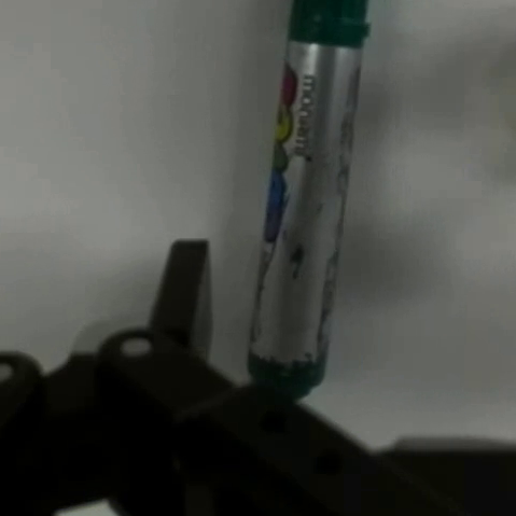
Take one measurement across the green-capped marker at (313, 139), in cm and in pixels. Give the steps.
Physical size ≈ 1.8 cm
Edge pixels: (274, 134), (352, 144)
Apparent size = sqrt((352 - 274)^2 + (144 - 134)^2) = 79 px
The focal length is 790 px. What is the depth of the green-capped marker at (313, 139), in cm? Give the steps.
Distance from the camera = focal length * physical size / apparent size = 790 * 1.8 / 79 = 18.0 cm
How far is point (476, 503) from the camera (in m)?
0.086
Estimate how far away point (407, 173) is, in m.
0.197
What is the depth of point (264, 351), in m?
0.187
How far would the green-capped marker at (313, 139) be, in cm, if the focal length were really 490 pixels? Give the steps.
Distance from the camera = focal length * physical size / apparent size = 490 * 1.8 / 79 = 11.2 cm
